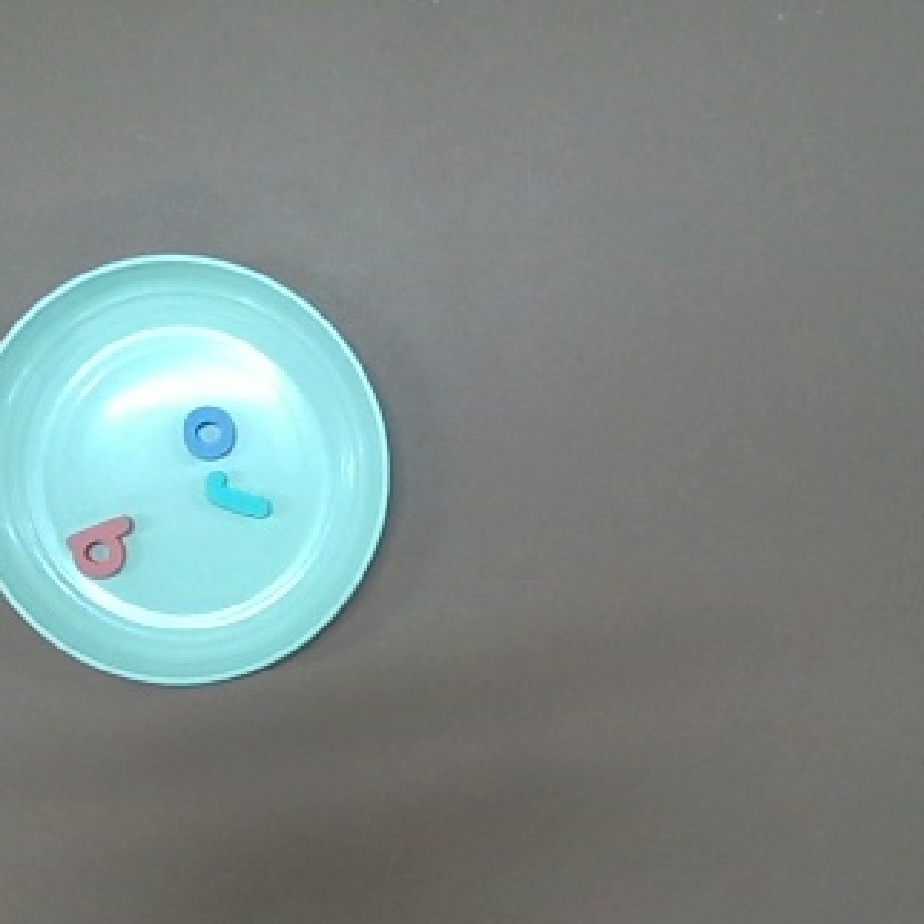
<question>To pick up the round pale mint-green plate @ (239, 566), how wide is it across?
(1) 108 millimeters (2) 198 millimeters (3) 59 millimeters (4) 32 millimeters</question>
<answer>(2) 198 millimeters</answer>
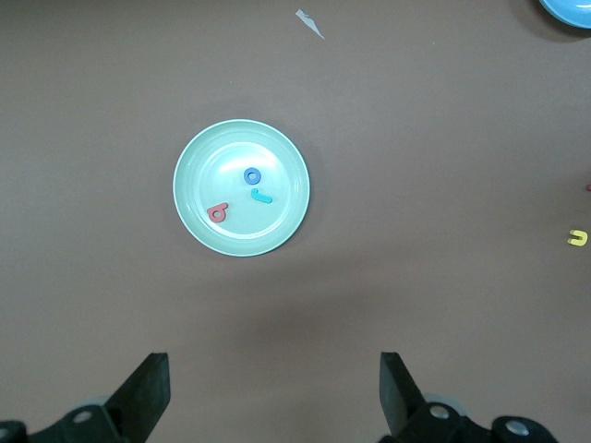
<question>To pick up the blue plate @ (241, 184), how wide is it across?
(1) 198 millimeters (2) 330 millimeters (3) 551 millimeters (4) 920 millimeters</question>
<answer>(1) 198 millimeters</answer>
